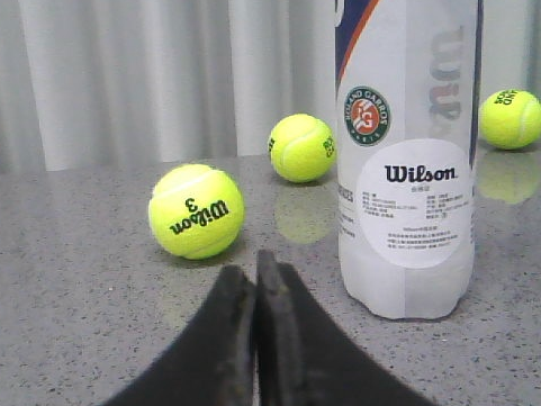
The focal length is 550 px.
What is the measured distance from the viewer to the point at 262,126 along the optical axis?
0.67 metres

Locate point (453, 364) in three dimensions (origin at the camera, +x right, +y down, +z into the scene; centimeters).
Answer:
(8.8, 7.8, 27.5)

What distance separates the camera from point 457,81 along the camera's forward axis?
0.26 meters

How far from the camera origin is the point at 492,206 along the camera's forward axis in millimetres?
465

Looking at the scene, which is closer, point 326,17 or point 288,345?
point 288,345

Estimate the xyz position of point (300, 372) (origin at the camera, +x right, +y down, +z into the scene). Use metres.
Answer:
(0.004, 0.023, 0.077)

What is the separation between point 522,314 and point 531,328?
1.4 cm

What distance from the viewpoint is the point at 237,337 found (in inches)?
3.52

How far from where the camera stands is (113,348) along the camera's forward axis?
11.87 inches

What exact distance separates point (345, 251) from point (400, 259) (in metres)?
0.03

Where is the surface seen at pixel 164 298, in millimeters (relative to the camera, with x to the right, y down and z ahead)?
(-66, 60, 348)

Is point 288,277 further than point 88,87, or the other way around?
point 88,87

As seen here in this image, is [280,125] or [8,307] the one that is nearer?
[8,307]

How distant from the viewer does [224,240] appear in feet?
1.25

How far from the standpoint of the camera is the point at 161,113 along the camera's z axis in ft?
2.11

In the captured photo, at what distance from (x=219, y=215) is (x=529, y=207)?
25.8cm

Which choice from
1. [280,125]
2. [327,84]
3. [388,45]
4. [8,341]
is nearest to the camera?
[388,45]

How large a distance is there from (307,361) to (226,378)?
0.01m

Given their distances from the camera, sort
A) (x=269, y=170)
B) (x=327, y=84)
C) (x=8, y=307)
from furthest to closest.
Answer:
(x=327, y=84) > (x=269, y=170) > (x=8, y=307)

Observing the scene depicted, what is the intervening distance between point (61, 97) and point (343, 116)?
0.44 meters

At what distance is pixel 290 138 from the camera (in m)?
0.53

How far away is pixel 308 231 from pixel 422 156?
178 mm

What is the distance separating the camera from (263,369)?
10.9cm
